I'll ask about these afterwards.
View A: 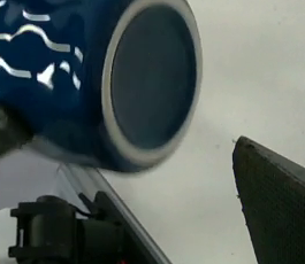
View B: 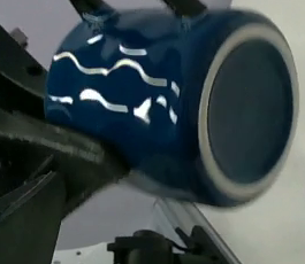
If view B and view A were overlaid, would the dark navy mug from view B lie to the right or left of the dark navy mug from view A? right
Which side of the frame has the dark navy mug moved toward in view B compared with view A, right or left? right
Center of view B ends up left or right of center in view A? left
